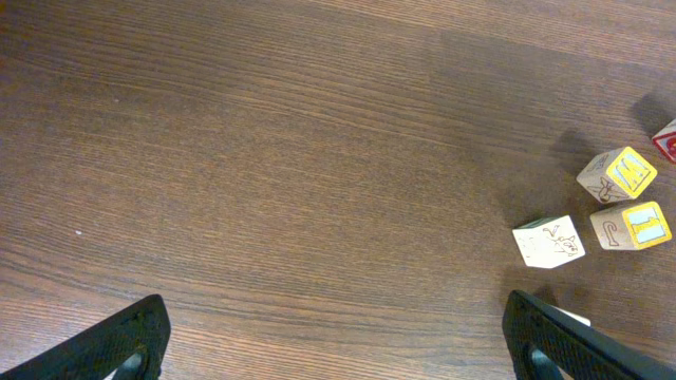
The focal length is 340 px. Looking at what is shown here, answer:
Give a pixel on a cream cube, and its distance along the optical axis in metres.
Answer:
(549,242), 0.244 metres

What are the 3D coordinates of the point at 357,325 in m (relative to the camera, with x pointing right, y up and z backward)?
(0.014, -0.101, -0.257)

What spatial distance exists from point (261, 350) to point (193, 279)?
74 millimetres

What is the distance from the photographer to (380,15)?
300 mm

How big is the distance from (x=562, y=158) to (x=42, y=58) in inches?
17.35

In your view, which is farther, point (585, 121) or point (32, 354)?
point (585, 121)

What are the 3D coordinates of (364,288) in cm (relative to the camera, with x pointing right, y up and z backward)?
(2.0, -7.4, -26.2)

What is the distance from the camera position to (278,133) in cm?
27.9

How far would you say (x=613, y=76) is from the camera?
0.984 ft

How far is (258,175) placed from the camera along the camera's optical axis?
0.272 meters

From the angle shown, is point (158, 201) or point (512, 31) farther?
point (512, 31)

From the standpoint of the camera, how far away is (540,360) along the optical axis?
0.079 m

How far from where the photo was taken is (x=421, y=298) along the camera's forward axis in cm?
26.2

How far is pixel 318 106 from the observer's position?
28.4cm

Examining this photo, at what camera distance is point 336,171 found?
0.276 m

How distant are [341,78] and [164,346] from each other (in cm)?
24.4

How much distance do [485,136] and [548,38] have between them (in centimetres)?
11.3
